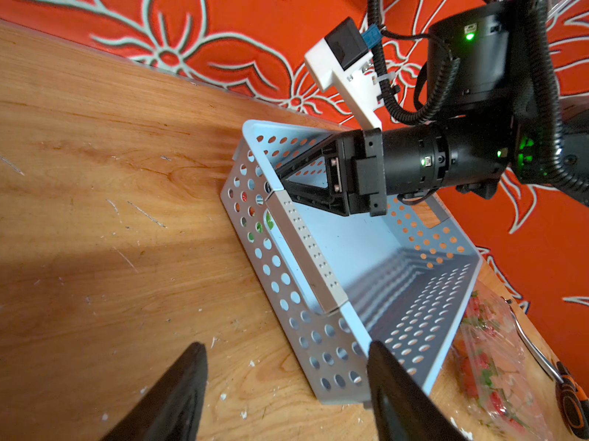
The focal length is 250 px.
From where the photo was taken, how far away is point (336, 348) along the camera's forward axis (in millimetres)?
167

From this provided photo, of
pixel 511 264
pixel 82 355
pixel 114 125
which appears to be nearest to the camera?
pixel 82 355

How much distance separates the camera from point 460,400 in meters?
0.298

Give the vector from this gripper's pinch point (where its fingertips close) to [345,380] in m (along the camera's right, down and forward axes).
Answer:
(0.036, 0.052, 0.072)

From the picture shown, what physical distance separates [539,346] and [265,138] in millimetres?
655

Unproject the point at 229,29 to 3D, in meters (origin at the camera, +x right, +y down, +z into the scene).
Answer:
(-0.087, -0.238, 0.318)

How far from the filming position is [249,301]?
0.205 meters

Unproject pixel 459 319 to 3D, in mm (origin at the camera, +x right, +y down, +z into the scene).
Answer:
(139, 78, 216)

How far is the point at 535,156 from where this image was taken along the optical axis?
184 millimetres

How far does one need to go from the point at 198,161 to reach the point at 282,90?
0.835ft

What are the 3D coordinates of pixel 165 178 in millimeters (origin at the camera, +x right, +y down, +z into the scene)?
(-117, -36, 219)

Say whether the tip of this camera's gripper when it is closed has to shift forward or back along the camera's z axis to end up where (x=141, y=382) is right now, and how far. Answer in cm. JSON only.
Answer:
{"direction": "forward", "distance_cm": 4.5}

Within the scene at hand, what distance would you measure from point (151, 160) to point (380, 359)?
229 millimetres

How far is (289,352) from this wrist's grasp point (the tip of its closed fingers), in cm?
11.9

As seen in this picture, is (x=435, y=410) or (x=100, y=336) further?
(x=100, y=336)

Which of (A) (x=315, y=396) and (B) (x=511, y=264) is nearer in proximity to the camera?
(A) (x=315, y=396)

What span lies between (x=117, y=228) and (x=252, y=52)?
12.02 inches

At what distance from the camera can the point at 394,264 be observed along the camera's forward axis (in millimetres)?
356

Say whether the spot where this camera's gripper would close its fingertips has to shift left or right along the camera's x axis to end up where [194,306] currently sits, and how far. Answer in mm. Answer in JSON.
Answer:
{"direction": "left", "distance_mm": 69}

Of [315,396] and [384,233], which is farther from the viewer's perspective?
[384,233]

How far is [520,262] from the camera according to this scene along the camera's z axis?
2.024ft

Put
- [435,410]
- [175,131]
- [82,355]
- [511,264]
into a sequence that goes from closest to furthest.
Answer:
[435,410] → [82,355] → [175,131] → [511,264]

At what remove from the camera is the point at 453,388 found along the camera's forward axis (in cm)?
30.2

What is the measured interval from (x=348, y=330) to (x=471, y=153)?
161 mm

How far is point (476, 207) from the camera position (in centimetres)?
66.8

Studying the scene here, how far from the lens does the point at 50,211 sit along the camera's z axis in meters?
0.156

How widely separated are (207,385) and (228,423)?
25 millimetres
